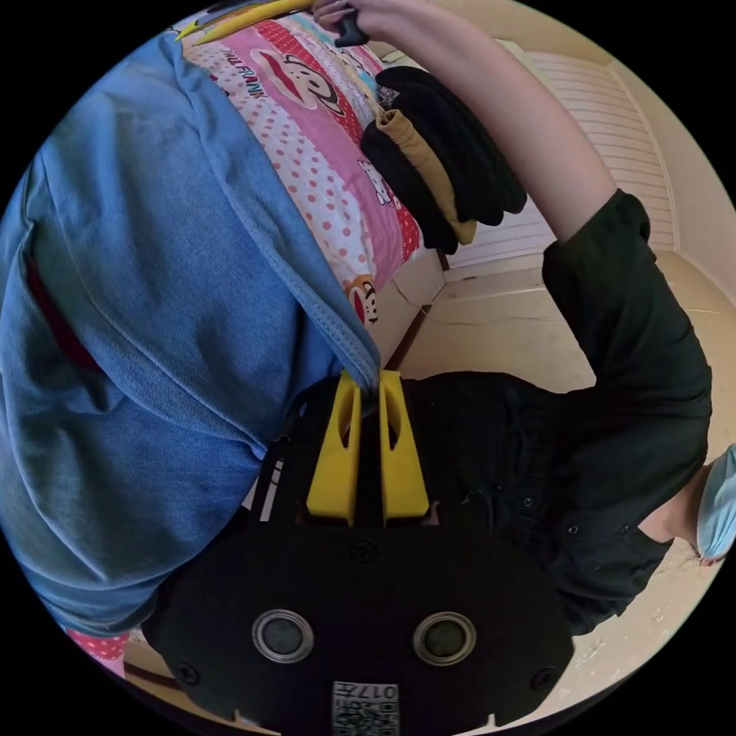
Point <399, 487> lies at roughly 0.07 meters from the camera.
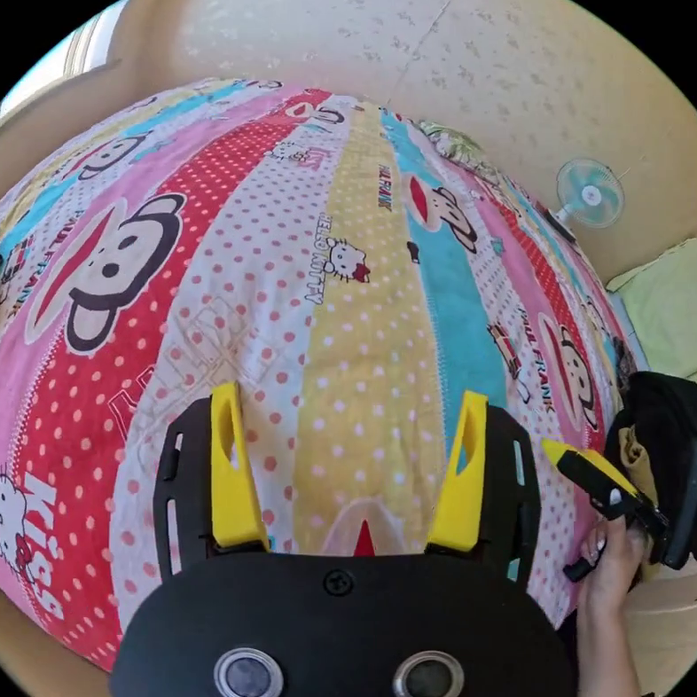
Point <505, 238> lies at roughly 0.45 meters from the camera.
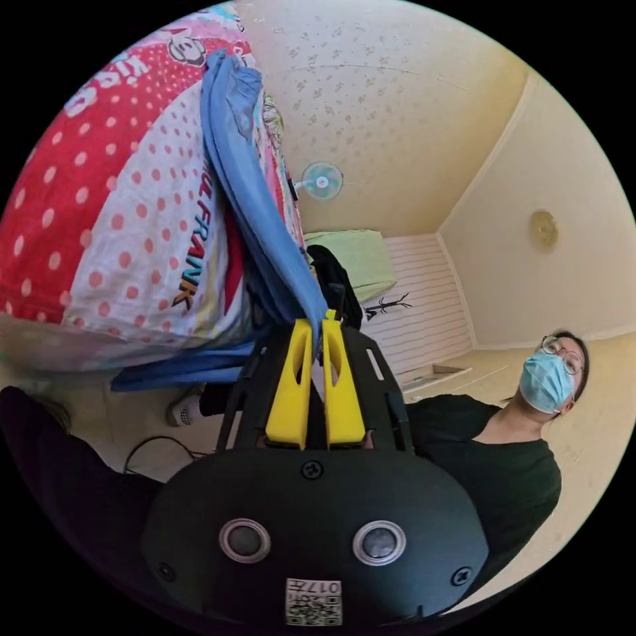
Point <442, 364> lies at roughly 2.17 meters from the camera.
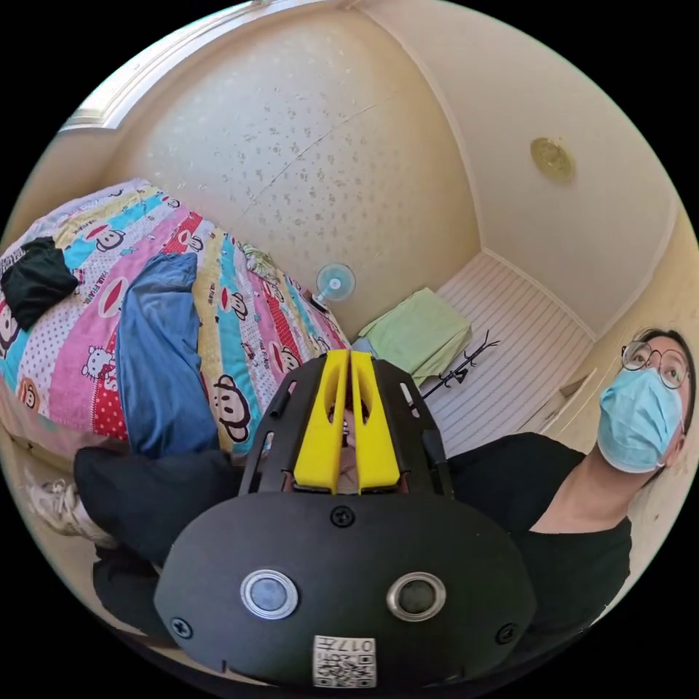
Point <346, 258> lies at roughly 1.81 meters from the camera.
